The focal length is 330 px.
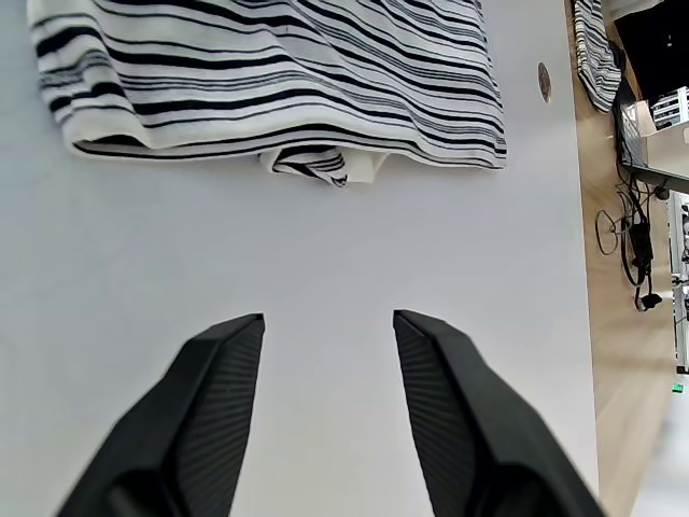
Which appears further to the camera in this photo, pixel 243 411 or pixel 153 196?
pixel 153 196

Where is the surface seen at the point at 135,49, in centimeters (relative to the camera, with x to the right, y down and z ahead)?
(-8.1, -9.2, 12.8)

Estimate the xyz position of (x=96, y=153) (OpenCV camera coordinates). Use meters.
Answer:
(-0.097, -0.051, 0.129)

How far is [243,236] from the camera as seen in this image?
166 millimetres

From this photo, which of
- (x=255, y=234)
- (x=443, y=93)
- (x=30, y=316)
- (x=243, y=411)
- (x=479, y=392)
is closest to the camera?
(x=479, y=392)

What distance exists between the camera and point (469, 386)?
0.203ft

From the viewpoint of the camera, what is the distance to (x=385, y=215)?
231mm

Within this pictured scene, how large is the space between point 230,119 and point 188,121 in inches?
0.68

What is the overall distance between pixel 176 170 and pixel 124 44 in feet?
0.159

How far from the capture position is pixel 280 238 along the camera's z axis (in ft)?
0.588

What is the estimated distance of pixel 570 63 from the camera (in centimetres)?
50.1

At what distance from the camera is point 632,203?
0.700 meters

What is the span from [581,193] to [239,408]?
0.604m

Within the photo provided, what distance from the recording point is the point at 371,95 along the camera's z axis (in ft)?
0.643

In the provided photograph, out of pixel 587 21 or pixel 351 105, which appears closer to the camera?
pixel 351 105

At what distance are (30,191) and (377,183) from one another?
0.179 metres

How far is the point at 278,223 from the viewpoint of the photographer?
0.178 m

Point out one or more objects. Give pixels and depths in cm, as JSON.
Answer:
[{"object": "T-shirt", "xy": [270, 75], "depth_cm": 15.2}]
